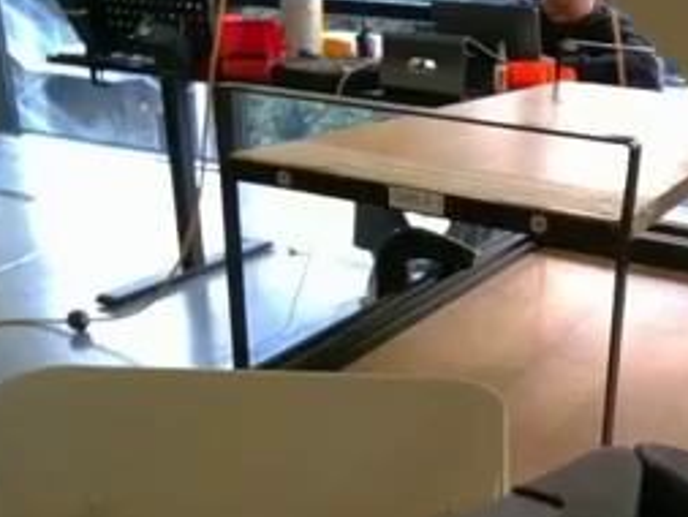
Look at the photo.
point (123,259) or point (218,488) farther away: point (123,259)
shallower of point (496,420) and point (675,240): point (496,420)
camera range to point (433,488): 40.0 centimeters
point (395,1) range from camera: 366.1 centimeters
